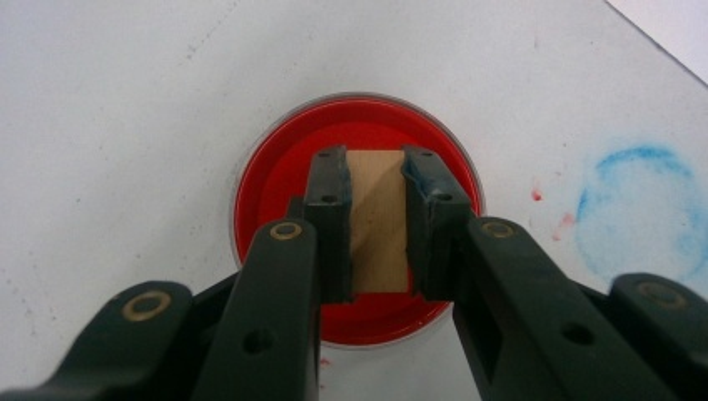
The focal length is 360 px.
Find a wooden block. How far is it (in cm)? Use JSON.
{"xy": [379, 263], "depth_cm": 10.2}
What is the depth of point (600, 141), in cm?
12.2
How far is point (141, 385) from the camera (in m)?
0.047
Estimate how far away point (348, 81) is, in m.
0.127
